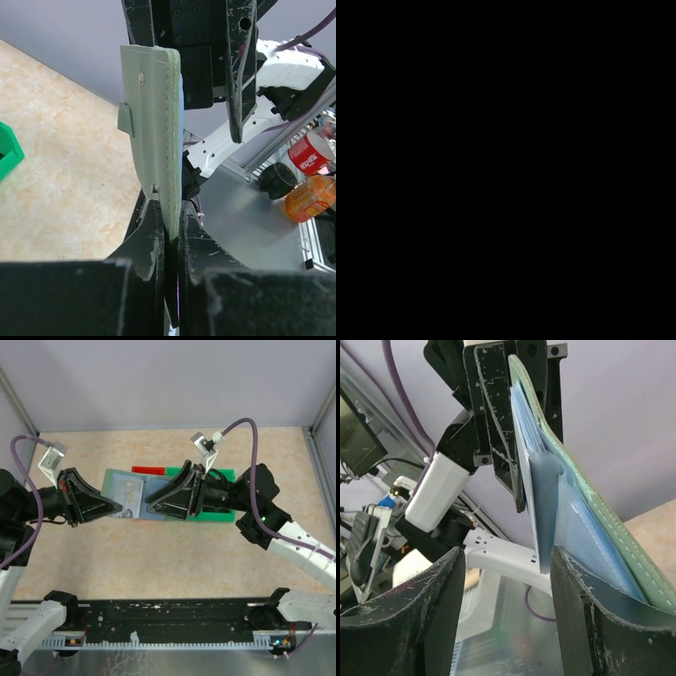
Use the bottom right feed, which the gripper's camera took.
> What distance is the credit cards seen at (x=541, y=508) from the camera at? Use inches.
5.5
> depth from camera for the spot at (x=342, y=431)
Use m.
0.690
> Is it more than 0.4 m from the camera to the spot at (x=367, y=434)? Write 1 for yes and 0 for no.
1
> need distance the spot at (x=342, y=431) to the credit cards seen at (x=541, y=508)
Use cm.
69.5
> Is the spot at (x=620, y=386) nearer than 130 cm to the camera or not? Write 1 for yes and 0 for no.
1
